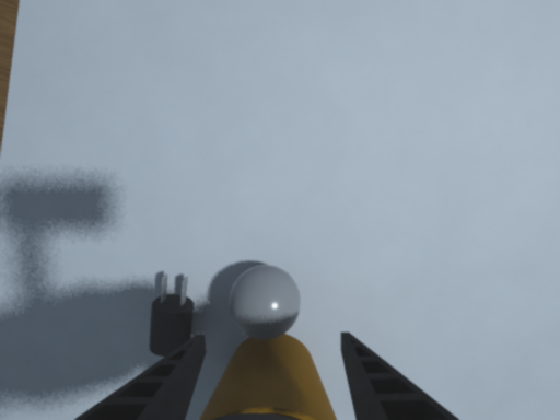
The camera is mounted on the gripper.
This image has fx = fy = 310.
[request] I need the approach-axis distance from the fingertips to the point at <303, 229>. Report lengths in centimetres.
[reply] around 5.8cm
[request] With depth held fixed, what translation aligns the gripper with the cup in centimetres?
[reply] 0.1cm to the left and 2.4cm down
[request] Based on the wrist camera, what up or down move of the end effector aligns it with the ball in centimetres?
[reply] 1.1cm up
